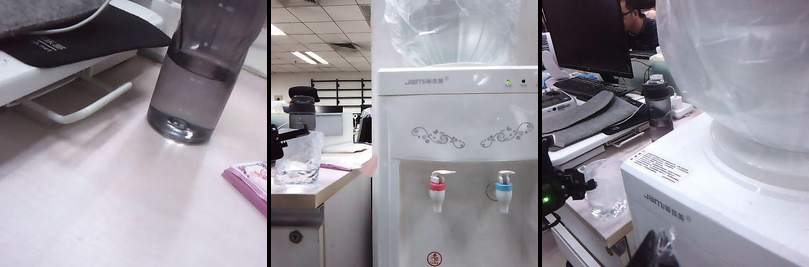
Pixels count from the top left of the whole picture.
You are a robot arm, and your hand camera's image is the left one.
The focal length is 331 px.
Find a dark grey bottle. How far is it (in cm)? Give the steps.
Pixel: (202, 74)
Endpoints: (167, 52), (238, 75)
Apparent span = sqrt((238 - 167)^2 + (75 - 52)^2) = 75 px
Physical span ≈ 6.6 cm
Distance = focal length * physical span / apparent span = 331 * 6.6 / 75 = 29.1 cm
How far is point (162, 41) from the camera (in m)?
0.353
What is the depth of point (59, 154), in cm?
25.5
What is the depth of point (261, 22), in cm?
26.7
